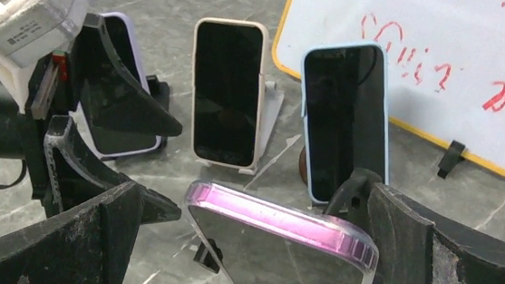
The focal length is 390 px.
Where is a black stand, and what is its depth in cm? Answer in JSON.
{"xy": [453, 154], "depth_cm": 38.4}
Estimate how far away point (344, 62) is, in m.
0.34
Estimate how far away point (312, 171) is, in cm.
37.7
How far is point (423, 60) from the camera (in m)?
0.41
